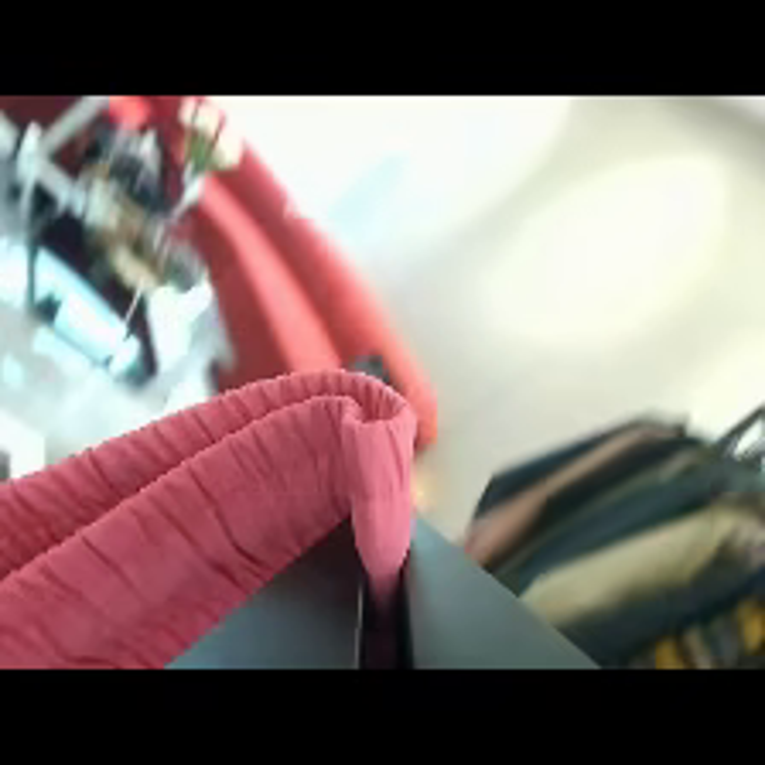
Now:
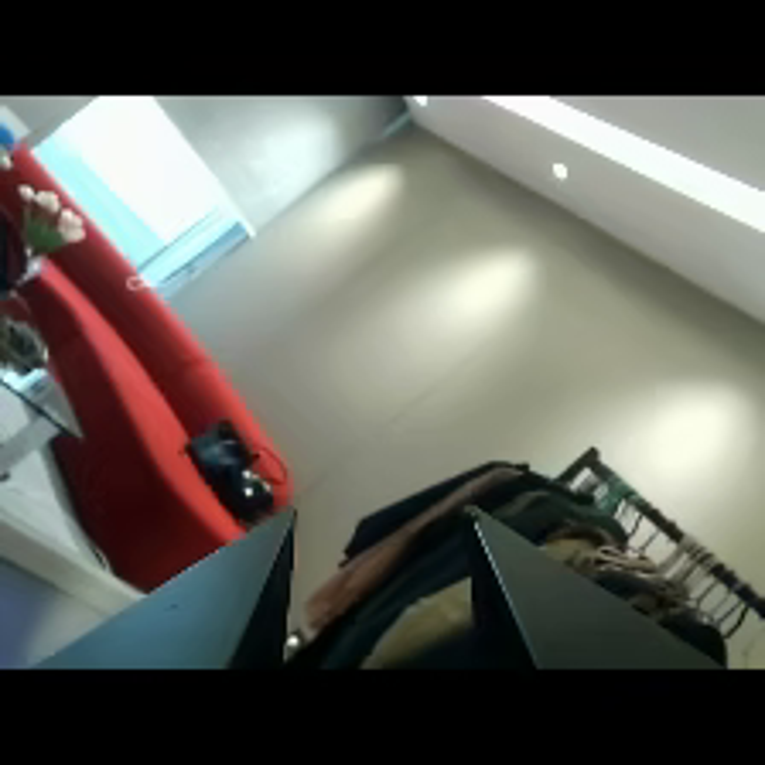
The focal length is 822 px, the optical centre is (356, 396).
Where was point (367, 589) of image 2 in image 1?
[494, 547]
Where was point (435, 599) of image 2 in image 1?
[569, 567]
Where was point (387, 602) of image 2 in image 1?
[516, 565]
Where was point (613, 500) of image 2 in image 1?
out of view
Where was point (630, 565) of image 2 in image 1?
out of view
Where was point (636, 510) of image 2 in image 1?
out of view
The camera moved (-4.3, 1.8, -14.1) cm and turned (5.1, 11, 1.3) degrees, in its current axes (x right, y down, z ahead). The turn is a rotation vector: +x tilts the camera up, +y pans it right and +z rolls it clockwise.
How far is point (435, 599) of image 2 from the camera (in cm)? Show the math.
Match in image 1: (569, 567)
Lens distortion: small
With the camera's turn undone = (569, 567) rotated by (-5.1, -11, -1.3) degrees = (414, 635)
Parallax in y = 635 - 599 = 36 px
Pixels from centre = 635 - 396 = 239 px
Depth = (focal length × move down - pixels from centre × move ahead) / parallax = (822 × 1.8 - 239 × (-14.1)) / 36 = (1479.6 - (-3369.9)) / 36 = 4849.5 / 36 = 134.7 cm
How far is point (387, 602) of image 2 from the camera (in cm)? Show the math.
Match in image 1: (516, 565)
Lens distortion: small
With the camera's turn undone = (516, 565) rotated by (-5.1, -11, -1.3) degrees = (362, 637)
Parallax in y = 637 - 602 = 35 px
Pixels from centre = 637 - 396 = 241 px
Depth = (focal length × move down - pixels from centre × move ahead) / parallax = (822 × 1.8 - 241 × (-14.1)) / 35 = (1479.6 - (-3398.1)) / 35 = 4877.7 / 35 = 139.4 cm
